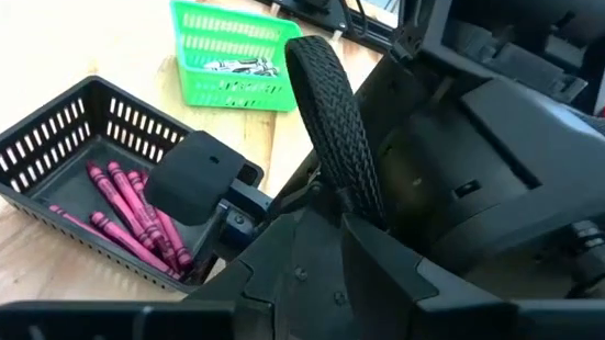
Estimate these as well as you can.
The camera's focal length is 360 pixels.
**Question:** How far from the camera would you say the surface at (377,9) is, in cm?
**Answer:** That's 70.9 cm.

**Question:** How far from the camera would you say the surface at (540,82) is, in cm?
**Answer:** That's 12.6 cm.

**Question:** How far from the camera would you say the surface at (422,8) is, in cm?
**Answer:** That's 12.1 cm.

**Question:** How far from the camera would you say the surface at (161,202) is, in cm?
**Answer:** That's 18.3 cm.

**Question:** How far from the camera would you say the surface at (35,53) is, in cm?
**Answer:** That's 32.0 cm.

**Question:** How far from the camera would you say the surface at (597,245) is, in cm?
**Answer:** That's 8.9 cm.

